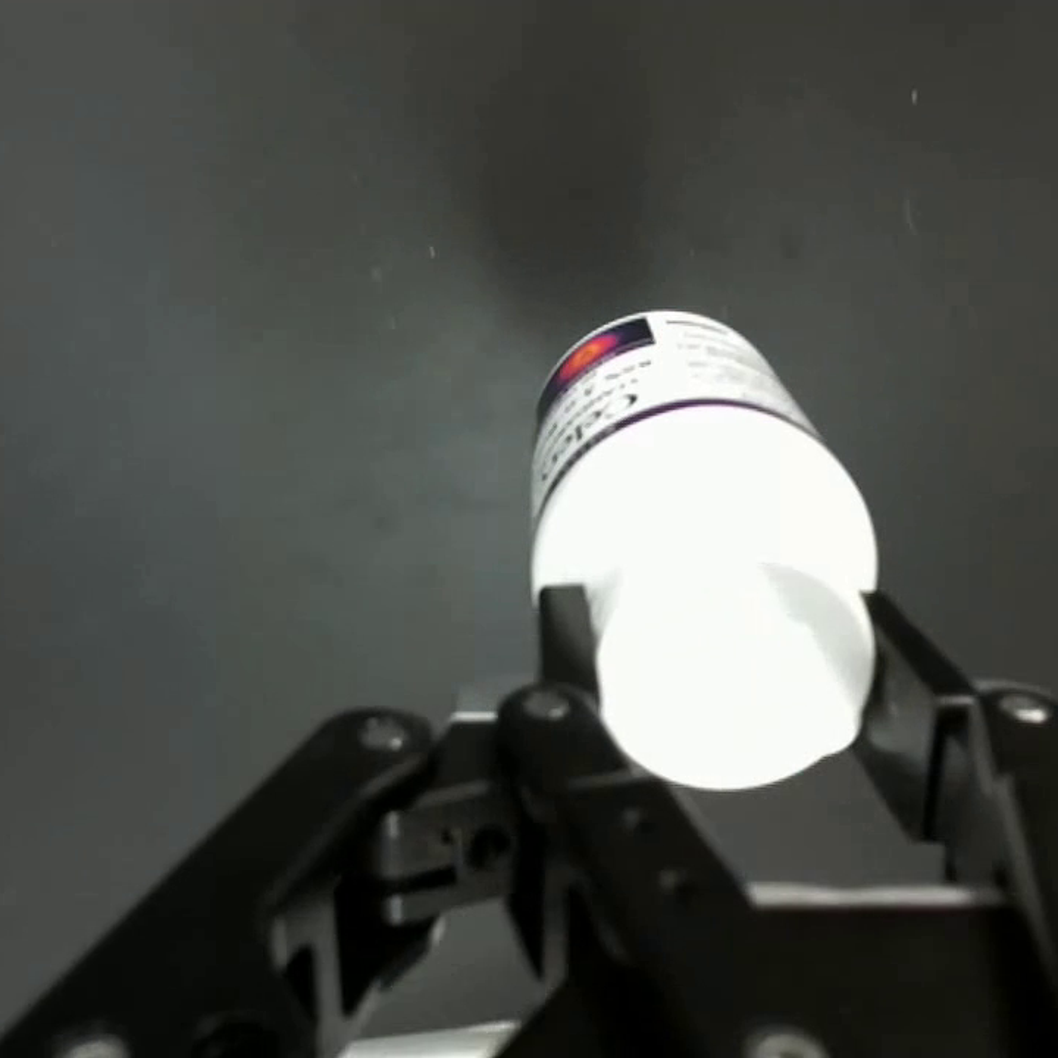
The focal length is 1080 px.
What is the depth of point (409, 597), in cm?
37.2
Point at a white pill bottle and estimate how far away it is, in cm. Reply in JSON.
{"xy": [701, 512], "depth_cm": 15.9}
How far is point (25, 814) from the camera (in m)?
0.388
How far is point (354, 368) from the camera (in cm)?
34.1
